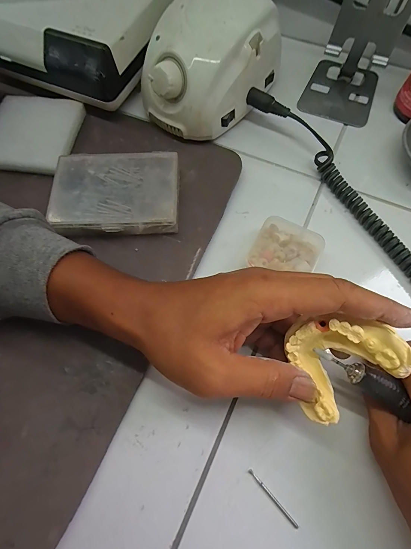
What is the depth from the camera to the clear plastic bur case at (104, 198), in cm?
26.4
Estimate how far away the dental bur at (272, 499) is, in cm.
19.1
